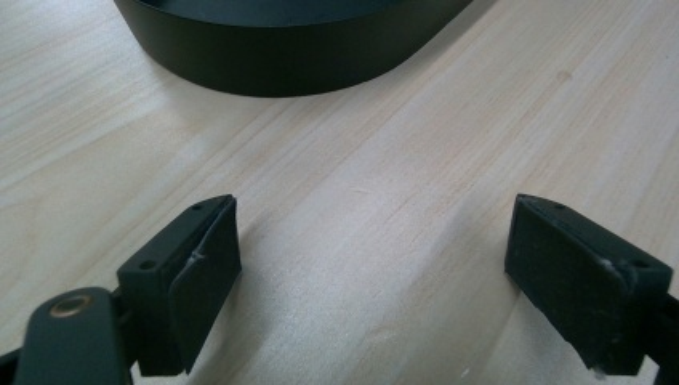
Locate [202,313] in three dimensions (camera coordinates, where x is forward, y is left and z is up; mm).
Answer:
(71, 28, -25)

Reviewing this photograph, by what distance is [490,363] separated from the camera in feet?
0.304

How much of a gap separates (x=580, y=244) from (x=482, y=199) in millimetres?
49

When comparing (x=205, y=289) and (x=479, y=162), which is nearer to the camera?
(x=205, y=289)

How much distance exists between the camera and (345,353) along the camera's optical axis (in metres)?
0.093

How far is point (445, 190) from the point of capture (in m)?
0.117

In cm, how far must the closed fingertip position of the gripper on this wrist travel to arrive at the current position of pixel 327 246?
1.7

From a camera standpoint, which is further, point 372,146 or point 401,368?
point 372,146

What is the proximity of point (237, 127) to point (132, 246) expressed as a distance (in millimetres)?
53

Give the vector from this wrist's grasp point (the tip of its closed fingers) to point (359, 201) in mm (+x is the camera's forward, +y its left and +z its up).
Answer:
(1, 3, 5)

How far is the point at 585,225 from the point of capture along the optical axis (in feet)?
0.236

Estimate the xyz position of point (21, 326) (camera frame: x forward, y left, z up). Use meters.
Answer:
(0.090, 0.082, -0.035)

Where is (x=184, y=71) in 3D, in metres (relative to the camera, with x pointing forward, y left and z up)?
(0.135, 0.060, 0.047)

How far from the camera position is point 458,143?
0.411 feet

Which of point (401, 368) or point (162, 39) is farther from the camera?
point (162, 39)

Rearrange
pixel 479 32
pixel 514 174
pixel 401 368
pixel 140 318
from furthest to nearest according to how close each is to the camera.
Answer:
pixel 479 32
pixel 514 174
pixel 401 368
pixel 140 318

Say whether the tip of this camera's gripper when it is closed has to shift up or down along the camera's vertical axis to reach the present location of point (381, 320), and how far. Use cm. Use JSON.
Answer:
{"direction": "down", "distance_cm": 2.8}

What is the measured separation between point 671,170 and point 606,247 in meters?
0.088

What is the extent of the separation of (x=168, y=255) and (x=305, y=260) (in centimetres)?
4.8

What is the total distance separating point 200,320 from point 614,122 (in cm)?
15.3

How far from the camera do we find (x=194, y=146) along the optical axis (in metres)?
0.124

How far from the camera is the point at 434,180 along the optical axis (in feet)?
0.388

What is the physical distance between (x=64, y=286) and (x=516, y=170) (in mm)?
147

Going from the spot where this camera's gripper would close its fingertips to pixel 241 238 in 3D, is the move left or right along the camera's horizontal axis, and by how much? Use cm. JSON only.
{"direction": "left", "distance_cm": 4.0}

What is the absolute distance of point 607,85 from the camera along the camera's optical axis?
0.139 meters

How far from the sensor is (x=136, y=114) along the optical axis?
0.131 meters

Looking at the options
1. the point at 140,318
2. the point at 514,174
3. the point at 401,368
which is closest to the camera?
the point at 140,318
